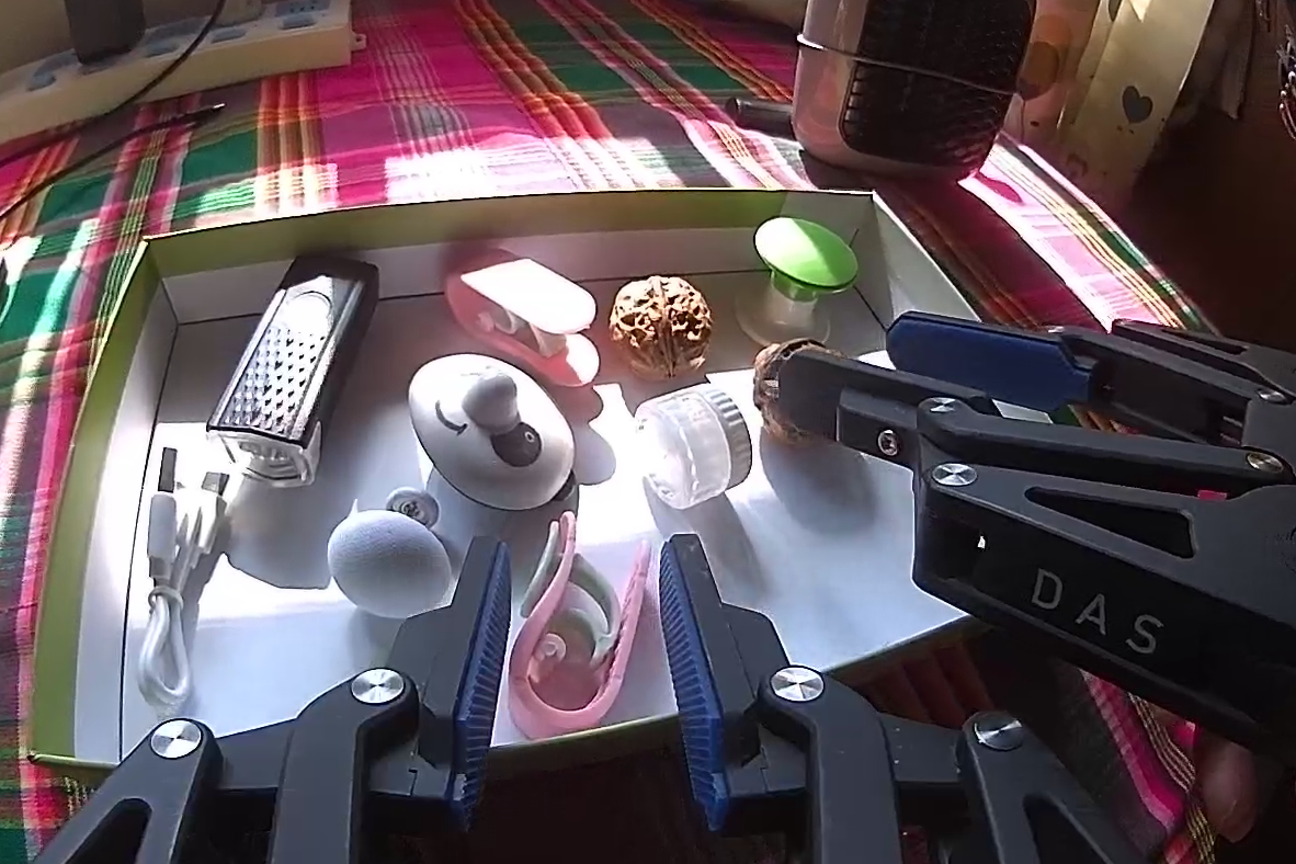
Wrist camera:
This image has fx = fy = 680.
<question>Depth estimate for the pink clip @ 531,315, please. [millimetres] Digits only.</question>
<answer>174</answer>
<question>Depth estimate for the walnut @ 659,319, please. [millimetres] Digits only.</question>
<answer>180</answer>
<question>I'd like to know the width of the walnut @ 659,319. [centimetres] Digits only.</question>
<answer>2.8</answer>
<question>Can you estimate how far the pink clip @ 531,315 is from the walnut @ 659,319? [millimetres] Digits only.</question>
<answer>34</answer>
